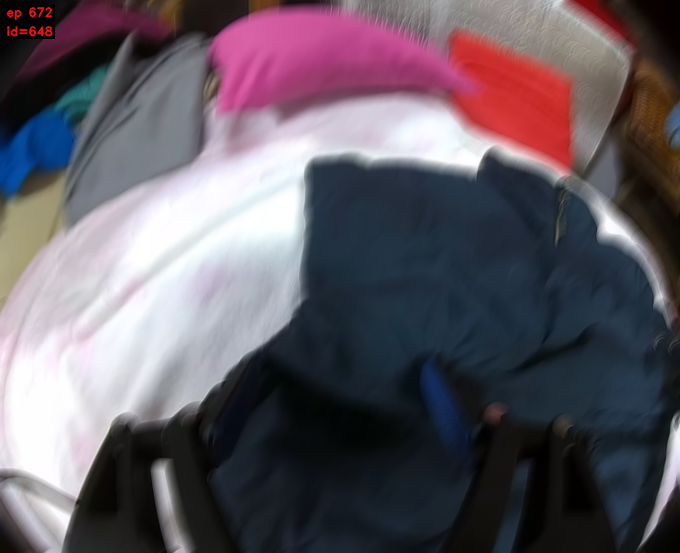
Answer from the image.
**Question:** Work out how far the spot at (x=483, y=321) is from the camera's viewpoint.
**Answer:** Around 0.115m.

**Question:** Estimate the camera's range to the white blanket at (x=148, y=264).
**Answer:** That's 0.182m.

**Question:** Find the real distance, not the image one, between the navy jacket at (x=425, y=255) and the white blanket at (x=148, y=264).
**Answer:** 0.216m

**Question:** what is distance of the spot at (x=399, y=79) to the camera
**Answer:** 0.271m.

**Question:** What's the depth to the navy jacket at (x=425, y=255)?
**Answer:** 0.132m, roughly.

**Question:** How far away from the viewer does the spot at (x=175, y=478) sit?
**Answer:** 0.043m.

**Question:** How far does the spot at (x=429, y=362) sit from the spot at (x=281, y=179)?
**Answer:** It comes to 0.226m.

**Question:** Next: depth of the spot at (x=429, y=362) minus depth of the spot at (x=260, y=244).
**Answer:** Close to -0.092m.

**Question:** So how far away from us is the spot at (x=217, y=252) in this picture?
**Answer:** The spot at (x=217, y=252) sits about 0.192m away.

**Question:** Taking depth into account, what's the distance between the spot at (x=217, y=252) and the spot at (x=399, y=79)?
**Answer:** It comes to 0.333m.

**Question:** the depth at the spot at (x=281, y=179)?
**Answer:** Estimated at 0.248m.

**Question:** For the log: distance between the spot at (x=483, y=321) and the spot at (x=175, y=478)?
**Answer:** approx 0.137m

